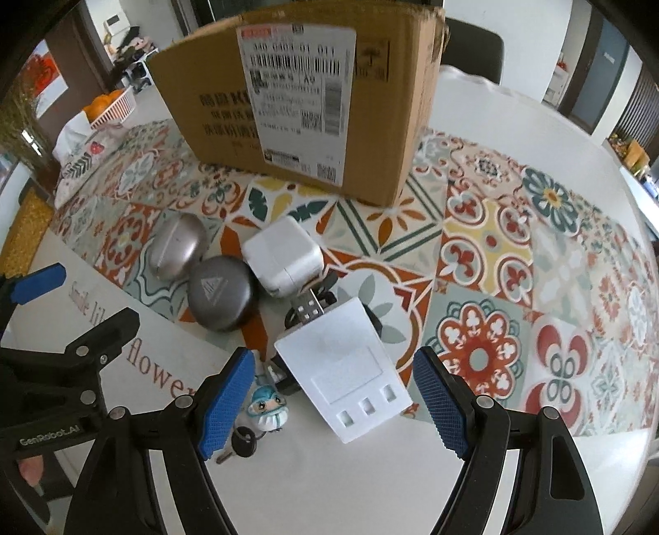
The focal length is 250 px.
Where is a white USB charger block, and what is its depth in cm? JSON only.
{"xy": [337, 357], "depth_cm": 12.7}
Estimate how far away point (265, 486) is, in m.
0.132
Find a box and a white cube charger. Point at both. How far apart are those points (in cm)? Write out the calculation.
Box: at (319, 93), depth: about 11.6 cm
White cube charger: at (282, 255), depth: about 16.2 cm
Gap across the image: about 9.5 cm
Depth gap = 16.2 - 11.6 = 4.6 cm
Distance = sqrt(gap across the image^2 + depth gap^2) = sqrt(9.5^2 + 4.6^2) = 10.6 cm
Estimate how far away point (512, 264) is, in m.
0.178
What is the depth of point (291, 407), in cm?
15.4
